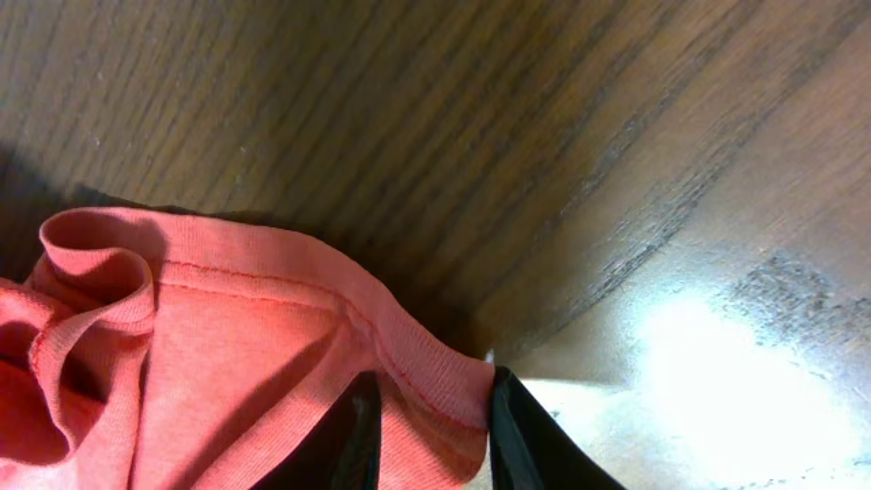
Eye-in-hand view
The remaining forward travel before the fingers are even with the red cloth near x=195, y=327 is 20 millimeters.
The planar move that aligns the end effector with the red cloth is 60 millimeters left and 5 millimeters up.
